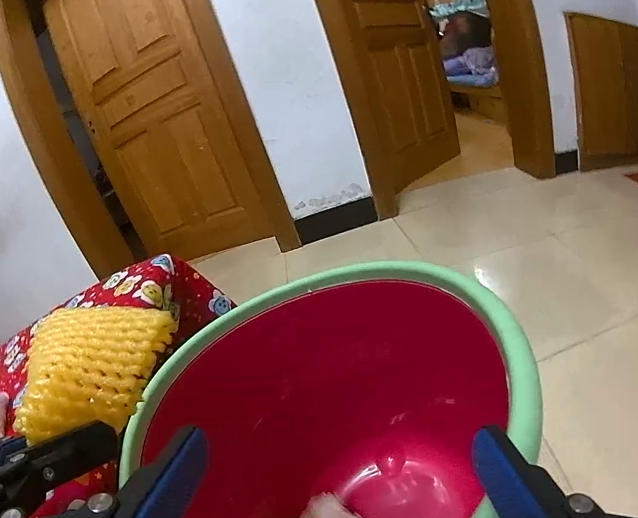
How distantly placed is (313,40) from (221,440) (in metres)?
1.382

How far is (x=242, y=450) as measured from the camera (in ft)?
0.932

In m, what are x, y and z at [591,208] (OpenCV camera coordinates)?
(1.150, -0.281, 1.233)

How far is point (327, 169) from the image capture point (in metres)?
1.479

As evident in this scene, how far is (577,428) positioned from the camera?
54.3 centimetres

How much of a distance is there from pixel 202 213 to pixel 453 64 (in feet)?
10.640

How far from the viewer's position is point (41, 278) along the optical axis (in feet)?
4.868

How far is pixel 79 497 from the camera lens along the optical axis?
0.442ft

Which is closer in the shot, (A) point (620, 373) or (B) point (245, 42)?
(A) point (620, 373)

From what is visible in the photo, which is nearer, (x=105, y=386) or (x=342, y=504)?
(x=105, y=386)

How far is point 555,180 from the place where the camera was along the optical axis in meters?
1.524

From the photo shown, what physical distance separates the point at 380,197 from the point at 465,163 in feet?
2.545

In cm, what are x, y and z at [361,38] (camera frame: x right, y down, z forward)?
(16.6, -99.0, 138.3)

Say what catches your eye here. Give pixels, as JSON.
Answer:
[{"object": "net", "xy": [92, 374]}]

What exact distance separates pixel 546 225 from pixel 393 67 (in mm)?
1077

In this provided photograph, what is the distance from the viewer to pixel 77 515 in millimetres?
54

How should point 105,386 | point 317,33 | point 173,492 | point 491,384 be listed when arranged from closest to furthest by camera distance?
1. point 173,492
2. point 105,386
3. point 491,384
4. point 317,33

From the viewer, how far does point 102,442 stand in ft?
0.381
